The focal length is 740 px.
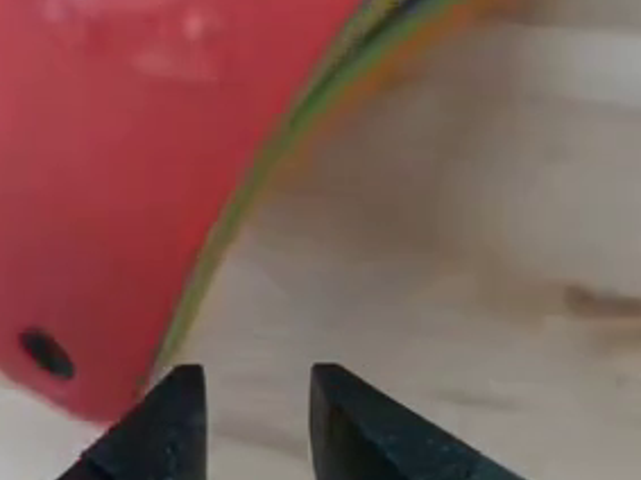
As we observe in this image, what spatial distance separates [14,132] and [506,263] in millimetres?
95

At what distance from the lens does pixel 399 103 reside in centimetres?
14.4

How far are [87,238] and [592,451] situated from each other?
110 millimetres

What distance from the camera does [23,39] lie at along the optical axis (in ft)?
0.270

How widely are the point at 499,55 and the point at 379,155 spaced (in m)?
0.027

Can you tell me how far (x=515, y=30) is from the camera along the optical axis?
137mm

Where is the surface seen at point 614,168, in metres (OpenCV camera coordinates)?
(0.051, -0.012, 0.140)

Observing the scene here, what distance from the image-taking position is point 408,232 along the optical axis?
149 millimetres

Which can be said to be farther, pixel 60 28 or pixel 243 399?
pixel 243 399

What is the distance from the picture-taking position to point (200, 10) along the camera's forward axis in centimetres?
7.8

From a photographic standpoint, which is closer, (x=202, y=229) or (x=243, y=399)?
(x=202, y=229)

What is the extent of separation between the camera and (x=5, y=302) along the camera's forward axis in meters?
0.100

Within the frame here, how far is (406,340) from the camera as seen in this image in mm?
154

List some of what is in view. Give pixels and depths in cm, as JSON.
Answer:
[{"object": "red handle", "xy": [50, 349], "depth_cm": 10.3}, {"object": "stacked handles", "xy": [114, 200], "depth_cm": 8.9}]

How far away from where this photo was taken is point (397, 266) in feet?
0.495

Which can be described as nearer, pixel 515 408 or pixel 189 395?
pixel 189 395

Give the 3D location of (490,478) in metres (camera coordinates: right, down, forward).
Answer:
(0.016, 0.023, 0.073)

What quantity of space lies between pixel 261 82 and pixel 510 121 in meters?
0.073
